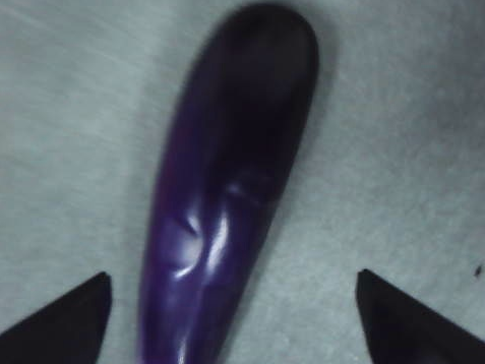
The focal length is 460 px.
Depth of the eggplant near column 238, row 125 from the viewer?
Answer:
16.4 centimeters
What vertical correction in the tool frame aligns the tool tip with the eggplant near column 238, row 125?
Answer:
up: 3.0 centimeters
